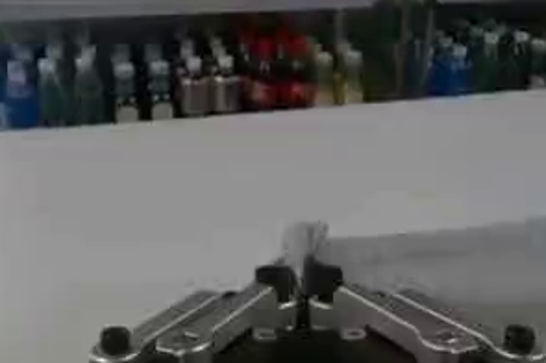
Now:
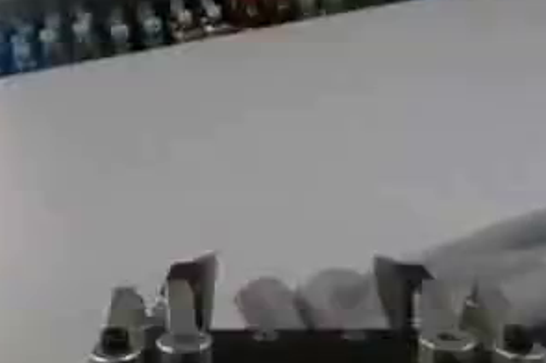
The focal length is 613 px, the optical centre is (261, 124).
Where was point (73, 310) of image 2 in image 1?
out of view
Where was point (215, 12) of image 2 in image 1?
[227, 62]
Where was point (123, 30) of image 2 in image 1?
[127, 70]
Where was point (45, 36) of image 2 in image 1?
[44, 65]
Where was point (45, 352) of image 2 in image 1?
out of view
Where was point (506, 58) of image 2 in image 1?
out of view
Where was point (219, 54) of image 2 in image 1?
[260, 136]
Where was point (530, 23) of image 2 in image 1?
out of view
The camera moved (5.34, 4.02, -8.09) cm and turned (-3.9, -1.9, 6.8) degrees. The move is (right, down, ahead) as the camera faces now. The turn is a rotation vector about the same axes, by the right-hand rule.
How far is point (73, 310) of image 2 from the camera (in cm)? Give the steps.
Same point in image 1: out of view, so can't triangulate
Estimated depth: about 29.5 cm
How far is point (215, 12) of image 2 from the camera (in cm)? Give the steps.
Same point in image 1: (227, 62)
Lens distortion: small
Without the rotation = (227, 62) rotated by (3.9, 1.9, -6.8) degrees = (237, 23)
Shift in x = 237 - 215 = 22 px
Pixels from centre = 237 - 261 = -24 px
Depth = (focal length * move right - pixels from centre * move ahead) / shift = (613 * 5.34 - (-24) * (-8.09)) / 22 = (3273.42 - 194.16) / 22 = 3079.26 / 22 = 140.0 cm
